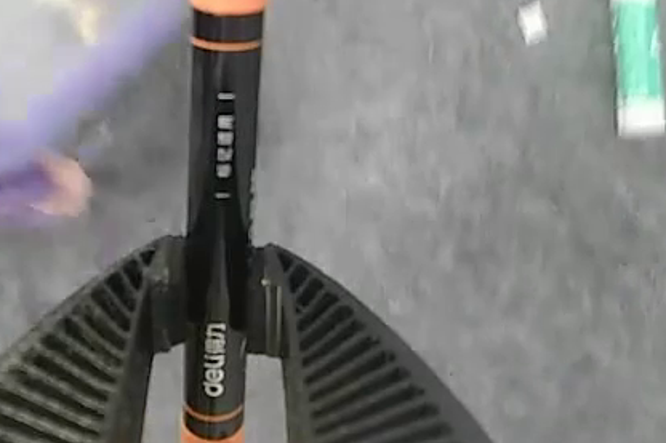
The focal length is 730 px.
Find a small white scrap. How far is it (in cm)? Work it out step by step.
Location: (530, 23)
Edge pixels: (527, 4), (538, 42)
Size in the image = √((538 − 527)² + (42 − 4)²) = 40 px
True size ≈ 1.9 cm
Depth = focal length × true size ÷ size in the image = 730 × 1.9 ÷ 40 = 34.7 cm
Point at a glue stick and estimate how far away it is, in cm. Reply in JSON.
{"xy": [637, 39], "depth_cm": 32.8}
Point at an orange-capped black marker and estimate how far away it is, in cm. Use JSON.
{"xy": [228, 34], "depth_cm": 11.7}
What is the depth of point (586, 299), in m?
0.326
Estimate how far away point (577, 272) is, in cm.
32.7
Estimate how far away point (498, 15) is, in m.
0.342
